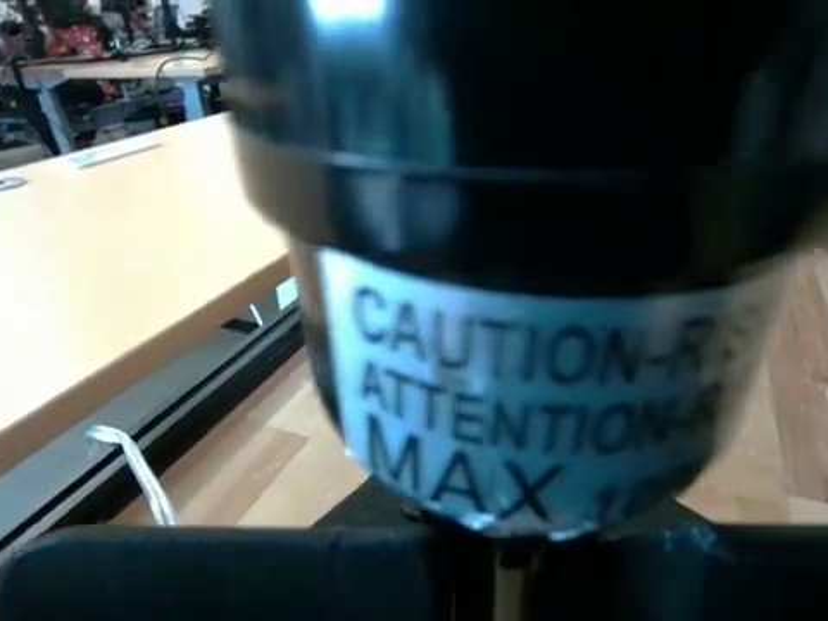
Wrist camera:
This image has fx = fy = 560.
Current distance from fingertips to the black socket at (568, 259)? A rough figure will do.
3 inches
